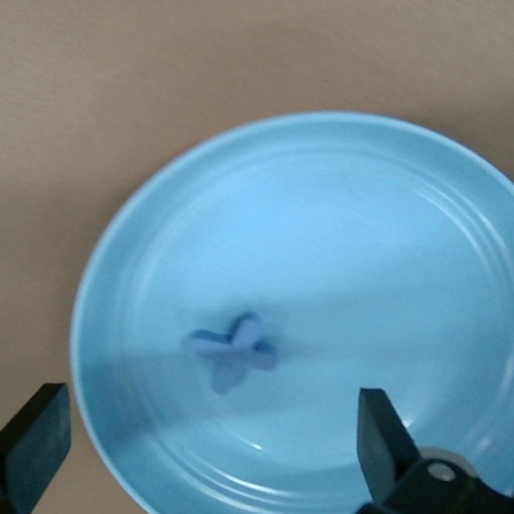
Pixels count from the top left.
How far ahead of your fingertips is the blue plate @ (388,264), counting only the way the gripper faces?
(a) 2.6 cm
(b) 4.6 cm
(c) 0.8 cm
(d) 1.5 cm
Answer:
(b) 4.6 cm
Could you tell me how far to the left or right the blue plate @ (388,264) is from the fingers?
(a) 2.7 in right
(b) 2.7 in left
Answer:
(a) 2.7 in right
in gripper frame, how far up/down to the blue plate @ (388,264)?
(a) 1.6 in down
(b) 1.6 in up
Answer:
(b) 1.6 in up
